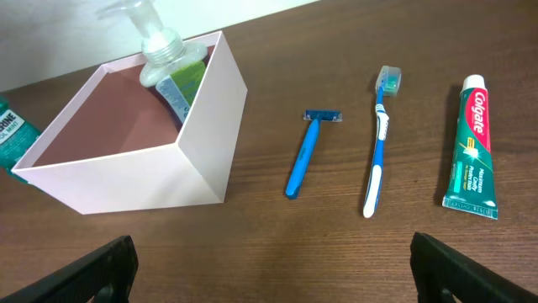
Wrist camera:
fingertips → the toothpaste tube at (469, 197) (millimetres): 186
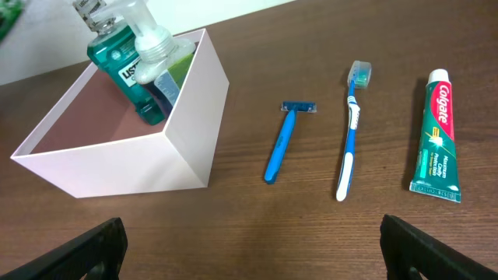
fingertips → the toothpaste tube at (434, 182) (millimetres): 186
